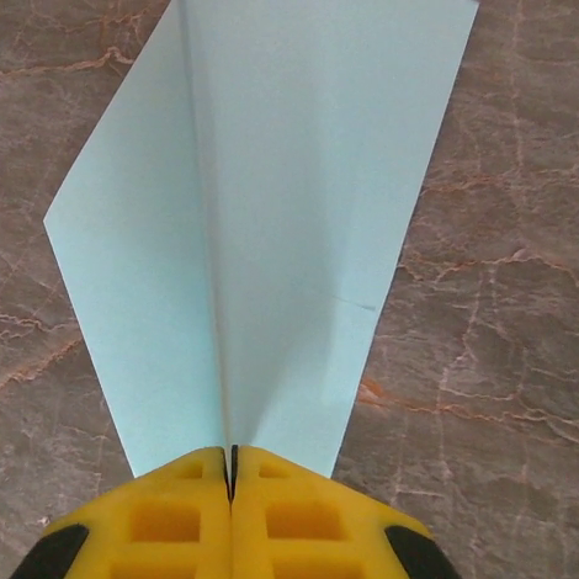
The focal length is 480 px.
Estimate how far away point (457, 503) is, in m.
0.099
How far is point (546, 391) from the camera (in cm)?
10.3
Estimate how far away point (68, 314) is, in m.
0.127
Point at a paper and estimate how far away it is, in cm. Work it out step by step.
Position in the image: (228, 216)
Edges: (74, 165), (395, 266)
Apparent size = sqrt((395 - 74)**2 + (266 - 165)**2) = 337 px
Physical size ~ 9.6 cm
Distance = focal length * physical size / apparent size = 480 * 9.6 / 337 = 13.7 cm
